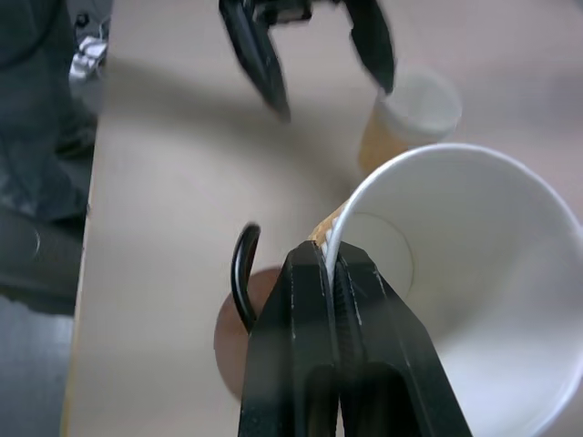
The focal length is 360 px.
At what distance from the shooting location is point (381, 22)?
0.204 meters

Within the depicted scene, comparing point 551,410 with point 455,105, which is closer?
point 551,410

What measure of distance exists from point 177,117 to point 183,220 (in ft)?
0.373

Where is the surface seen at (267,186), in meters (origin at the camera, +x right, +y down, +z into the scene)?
(-0.017, -0.029, 0.322)

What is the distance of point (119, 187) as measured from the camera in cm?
30.1

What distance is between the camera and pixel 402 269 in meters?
0.150

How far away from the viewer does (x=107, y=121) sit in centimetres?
33.2

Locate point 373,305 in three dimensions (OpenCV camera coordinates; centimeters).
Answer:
(1.6, 1.6, 6.6)

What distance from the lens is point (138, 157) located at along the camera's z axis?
318 mm

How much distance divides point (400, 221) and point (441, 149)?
0.060 m

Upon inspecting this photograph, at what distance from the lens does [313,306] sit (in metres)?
0.066

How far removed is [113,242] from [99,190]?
5.1cm

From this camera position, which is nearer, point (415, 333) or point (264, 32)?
point (415, 333)

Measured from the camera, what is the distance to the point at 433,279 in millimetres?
141

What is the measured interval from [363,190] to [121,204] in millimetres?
259

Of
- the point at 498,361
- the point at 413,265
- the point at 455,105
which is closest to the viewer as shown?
the point at 498,361

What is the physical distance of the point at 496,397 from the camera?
0.303 feet

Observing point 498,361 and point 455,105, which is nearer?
point 498,361

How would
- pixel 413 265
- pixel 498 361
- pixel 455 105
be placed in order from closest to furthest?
pixel 498 361 < pixel 413 265 < pixel 455 105

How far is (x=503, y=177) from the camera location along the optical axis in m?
0.087

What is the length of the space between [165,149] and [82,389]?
0.655 ft

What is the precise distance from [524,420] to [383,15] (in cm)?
20.4

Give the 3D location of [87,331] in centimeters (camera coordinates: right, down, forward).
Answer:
(-13.5, 7.7, 24.1)
